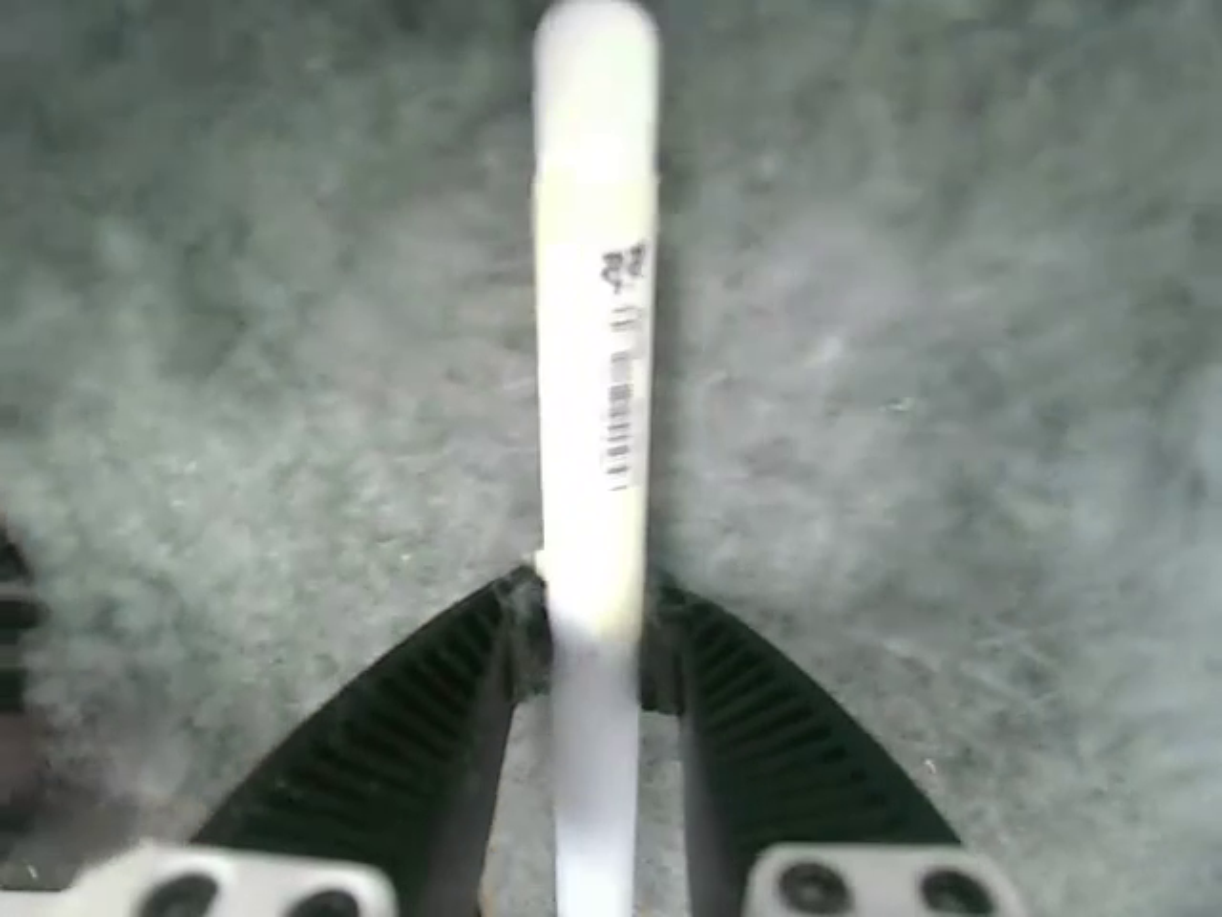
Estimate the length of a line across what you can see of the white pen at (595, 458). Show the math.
True span ≈ 1.2 cm
Opposite edges: (541, 458), (648, 458)
Apparent span = 648 − 541 = 107 px
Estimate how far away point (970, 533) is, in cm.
10.6
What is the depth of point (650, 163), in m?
0.081
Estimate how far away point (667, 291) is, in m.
0.092
